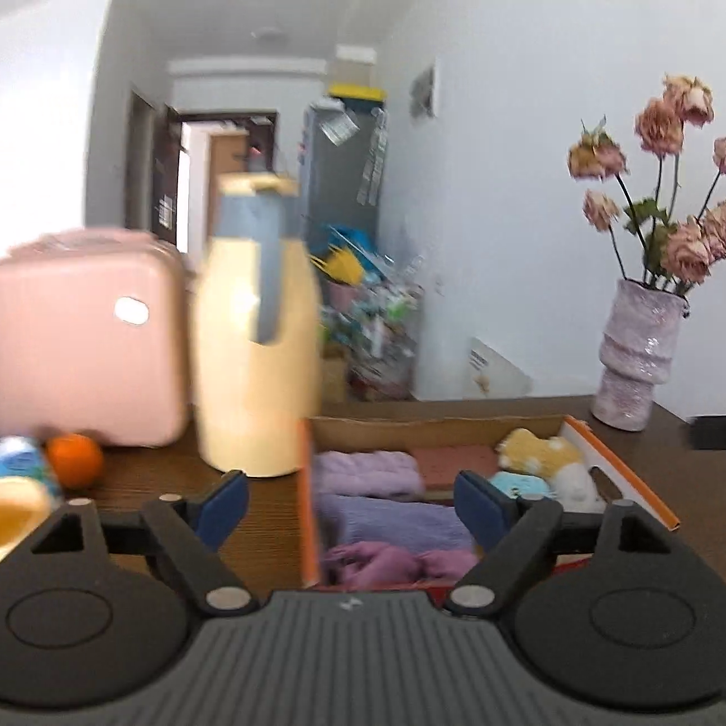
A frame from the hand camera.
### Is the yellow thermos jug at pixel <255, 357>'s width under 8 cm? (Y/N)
N.

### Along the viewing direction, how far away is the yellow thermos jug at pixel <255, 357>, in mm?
About 388 mm.

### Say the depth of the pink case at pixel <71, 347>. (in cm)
About 38 cm.

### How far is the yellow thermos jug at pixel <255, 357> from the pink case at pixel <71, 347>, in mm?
About 214 mm.

